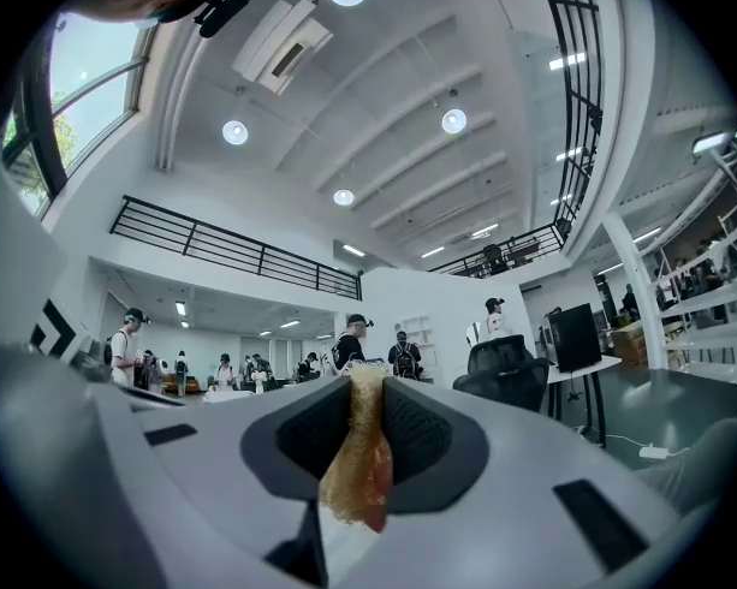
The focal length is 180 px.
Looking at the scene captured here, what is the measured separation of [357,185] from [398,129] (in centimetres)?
203.6

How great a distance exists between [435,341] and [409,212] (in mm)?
4598

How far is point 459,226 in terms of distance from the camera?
246.95 inches

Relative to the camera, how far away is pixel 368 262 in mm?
6784

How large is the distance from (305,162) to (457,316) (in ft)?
17.870

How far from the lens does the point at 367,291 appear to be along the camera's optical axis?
5.147m

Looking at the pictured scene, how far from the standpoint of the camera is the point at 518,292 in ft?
9.728

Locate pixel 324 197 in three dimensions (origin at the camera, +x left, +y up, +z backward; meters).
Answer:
(1.459, 3.159, -5.375)

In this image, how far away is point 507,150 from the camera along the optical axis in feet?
11.837

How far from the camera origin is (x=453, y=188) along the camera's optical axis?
509.1 cm

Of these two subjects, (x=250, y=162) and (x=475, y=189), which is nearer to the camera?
(x=250, y=162)

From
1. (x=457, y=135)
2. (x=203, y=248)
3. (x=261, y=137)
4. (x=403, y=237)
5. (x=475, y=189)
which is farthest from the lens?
(x=403, y=237)

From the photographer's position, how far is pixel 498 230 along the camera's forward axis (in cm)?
549.5

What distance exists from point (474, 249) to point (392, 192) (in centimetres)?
348.8

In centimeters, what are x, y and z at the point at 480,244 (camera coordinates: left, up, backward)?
(-400.7, 176.1, -573.8)

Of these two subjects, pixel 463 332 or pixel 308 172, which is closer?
pixel 463 332

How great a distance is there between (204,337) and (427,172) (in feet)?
29.883

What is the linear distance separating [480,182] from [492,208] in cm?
127.6

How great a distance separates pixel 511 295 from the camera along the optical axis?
304.0cm

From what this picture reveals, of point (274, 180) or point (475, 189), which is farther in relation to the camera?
point (475, 189)

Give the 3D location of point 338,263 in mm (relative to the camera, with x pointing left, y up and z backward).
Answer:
(984, 1001, -5801)

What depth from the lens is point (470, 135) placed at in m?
3.552

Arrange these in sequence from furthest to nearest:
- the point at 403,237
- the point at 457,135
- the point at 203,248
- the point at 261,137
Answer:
the point at 403,237, the point at 457,135, the point at 261,137, the point at 203,248
